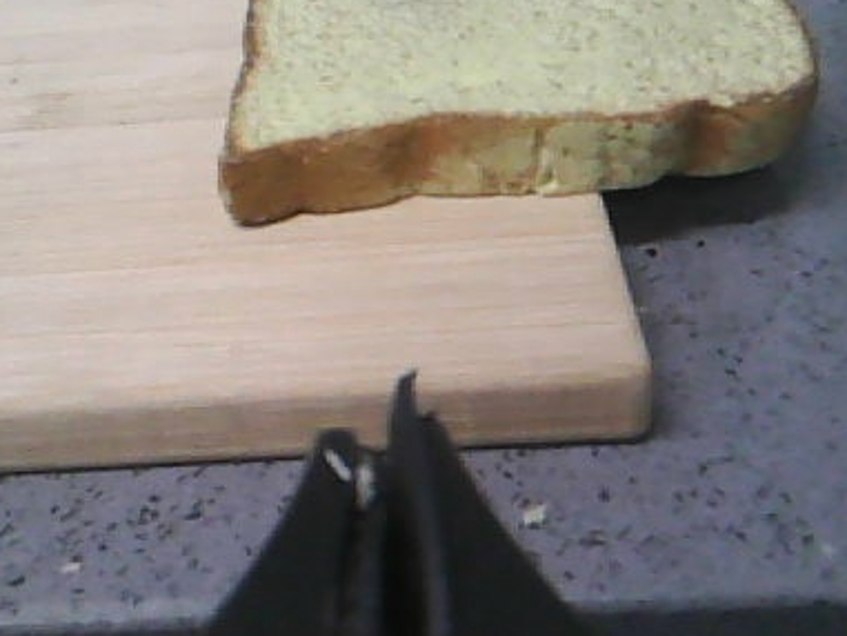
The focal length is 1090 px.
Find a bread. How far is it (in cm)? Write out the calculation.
Position in the image: (505, 70)
Opposite edges: (234, 99), (810, 44)
Apparent span = sqrt((810 - 234)**2 + (99 - 44)**2) = 579 px
Real span ~ 14.0 cm
Depth = focal length * real span / apparent span = 1090 * 14.0 / 579 = 26.4 cm
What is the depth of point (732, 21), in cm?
28.0
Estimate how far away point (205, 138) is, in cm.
28.6
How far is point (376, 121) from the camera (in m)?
0.247
